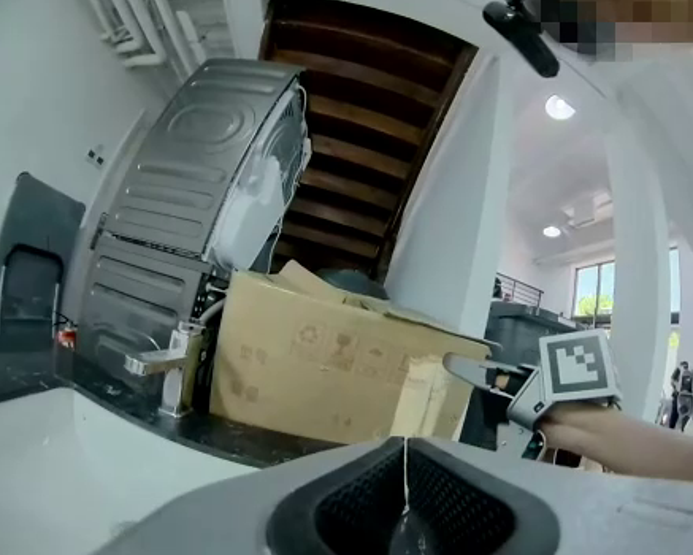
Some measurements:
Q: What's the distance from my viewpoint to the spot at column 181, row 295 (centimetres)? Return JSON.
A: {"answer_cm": 70.0}
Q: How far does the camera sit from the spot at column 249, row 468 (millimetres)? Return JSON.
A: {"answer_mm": 288}
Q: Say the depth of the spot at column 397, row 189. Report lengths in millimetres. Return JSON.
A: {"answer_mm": 1936}
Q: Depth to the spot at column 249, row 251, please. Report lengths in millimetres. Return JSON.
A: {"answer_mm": 938}
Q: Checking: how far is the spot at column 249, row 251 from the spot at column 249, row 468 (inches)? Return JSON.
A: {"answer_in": 30.7}
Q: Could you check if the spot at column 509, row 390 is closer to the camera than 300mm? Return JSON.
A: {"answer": true}
